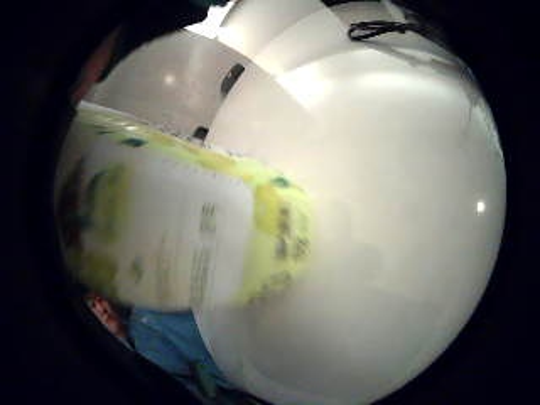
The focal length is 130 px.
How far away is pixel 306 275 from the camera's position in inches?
2.63

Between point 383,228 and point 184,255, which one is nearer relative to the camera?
point 184,255

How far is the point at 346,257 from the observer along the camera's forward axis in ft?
0.190

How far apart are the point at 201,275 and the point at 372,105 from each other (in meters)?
0.112

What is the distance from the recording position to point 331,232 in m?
0.065

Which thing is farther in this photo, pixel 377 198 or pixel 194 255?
pixel 377 198

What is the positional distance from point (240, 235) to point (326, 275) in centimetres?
5.8

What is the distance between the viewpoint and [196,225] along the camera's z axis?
0.028 m

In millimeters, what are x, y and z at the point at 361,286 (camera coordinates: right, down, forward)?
(41, 43, 43)

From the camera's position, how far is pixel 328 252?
0.065 metres

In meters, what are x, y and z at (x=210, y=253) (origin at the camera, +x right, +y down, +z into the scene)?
(-0.016, 0.015, 0.029)

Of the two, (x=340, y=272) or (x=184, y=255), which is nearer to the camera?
(x=184, y=255)

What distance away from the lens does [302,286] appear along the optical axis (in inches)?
2.60

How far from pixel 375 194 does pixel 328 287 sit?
56mm

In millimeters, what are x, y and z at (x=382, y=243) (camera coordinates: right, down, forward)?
(48, 22, 43)

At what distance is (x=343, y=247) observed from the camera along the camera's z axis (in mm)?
60

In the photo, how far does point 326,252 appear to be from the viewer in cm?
6.5

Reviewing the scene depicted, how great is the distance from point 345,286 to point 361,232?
0.031 metres

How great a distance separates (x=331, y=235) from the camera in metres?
0.065

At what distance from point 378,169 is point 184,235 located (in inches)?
3.14
